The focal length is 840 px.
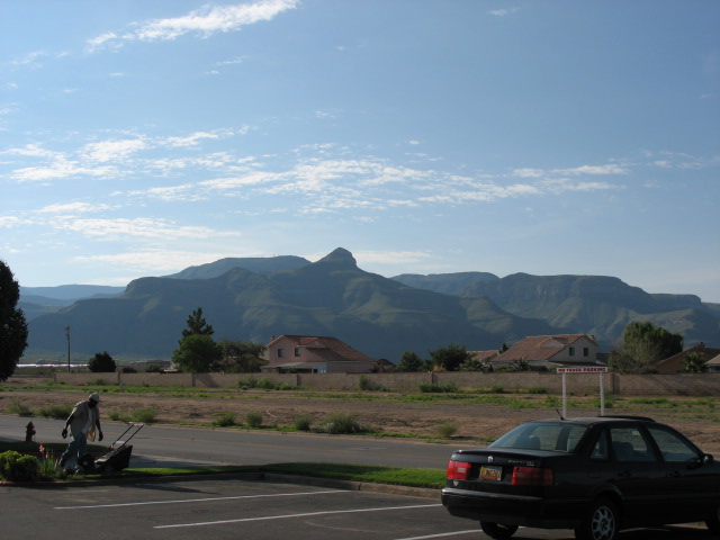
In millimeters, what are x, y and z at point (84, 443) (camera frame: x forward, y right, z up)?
(16453, -5358, -3386)

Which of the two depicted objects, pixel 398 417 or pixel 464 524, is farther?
pixel 398 417

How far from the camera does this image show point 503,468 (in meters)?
9.52

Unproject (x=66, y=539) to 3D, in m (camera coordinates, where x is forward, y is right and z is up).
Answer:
(10.04, -3.48, -3.20)

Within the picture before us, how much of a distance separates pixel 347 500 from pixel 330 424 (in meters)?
17.1

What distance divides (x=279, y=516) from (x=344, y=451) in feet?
37.5

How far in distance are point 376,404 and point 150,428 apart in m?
17.0

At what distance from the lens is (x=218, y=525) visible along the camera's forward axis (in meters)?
11.1

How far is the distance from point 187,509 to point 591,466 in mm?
6161

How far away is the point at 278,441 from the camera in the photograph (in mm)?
27219

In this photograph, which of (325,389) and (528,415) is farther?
(325,389)

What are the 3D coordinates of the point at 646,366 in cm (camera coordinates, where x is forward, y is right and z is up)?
(7756, 2629, -883)

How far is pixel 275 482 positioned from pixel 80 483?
3.58m

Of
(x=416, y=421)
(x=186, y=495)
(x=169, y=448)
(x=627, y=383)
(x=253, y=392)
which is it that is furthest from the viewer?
(x=253, y=392)

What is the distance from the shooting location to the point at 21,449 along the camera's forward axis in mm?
22062

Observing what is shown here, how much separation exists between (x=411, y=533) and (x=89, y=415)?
860cm

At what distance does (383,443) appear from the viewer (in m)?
26.2

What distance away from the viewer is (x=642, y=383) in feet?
173

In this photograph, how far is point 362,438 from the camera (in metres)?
28.4

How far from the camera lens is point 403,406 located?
150ft

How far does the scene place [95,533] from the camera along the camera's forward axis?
1044 cm

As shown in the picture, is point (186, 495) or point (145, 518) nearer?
point (145, 518)

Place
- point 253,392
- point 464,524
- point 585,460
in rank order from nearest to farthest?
point 585,460 → point 464,524 → point 253,392
